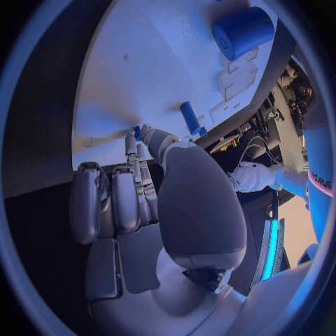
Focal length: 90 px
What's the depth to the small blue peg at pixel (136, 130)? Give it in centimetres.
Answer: 12 centimetres
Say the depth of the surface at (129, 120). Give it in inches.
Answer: 5 inches
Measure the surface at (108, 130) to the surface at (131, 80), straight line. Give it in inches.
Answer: 3 inches
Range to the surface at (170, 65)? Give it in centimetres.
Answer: 7 centimetres
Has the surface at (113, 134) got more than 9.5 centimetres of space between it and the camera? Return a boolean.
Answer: True
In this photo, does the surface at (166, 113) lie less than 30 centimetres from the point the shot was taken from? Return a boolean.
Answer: True
